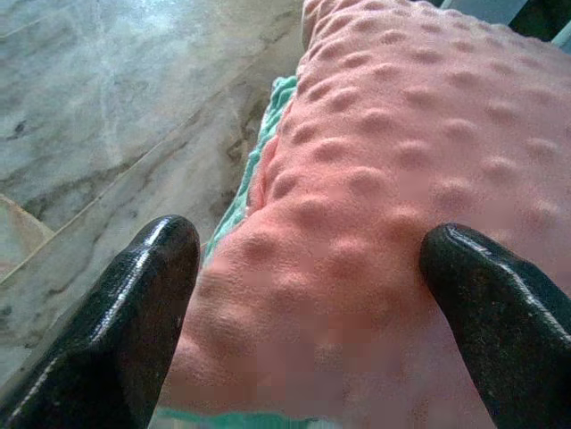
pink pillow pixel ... 401,178
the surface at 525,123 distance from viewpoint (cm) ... 12.8
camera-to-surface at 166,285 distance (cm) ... 7.6
